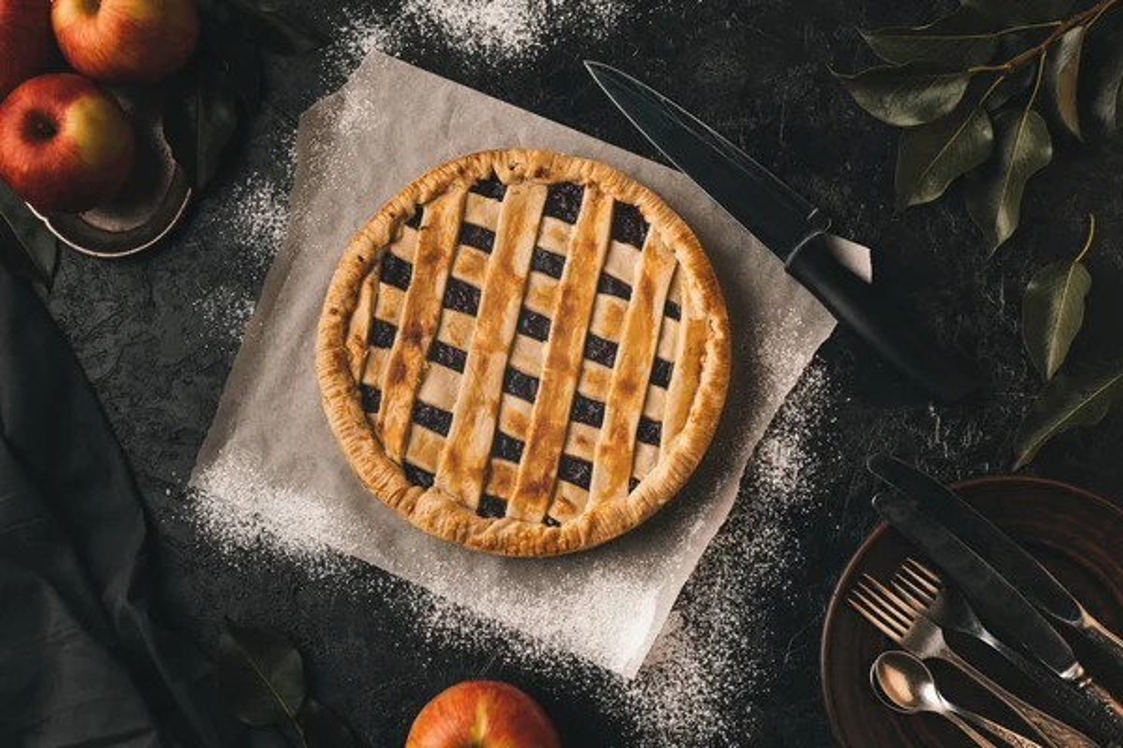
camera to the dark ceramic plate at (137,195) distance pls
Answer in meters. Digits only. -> 0.897
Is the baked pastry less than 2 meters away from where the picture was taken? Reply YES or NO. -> YES.
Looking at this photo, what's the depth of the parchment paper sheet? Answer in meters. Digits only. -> 0.896
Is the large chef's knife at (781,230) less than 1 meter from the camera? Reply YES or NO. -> YES.
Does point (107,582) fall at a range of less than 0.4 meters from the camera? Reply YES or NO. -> NO.
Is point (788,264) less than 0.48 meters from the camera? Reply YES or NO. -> NO.
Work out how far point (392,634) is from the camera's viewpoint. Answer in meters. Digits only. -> 0.890
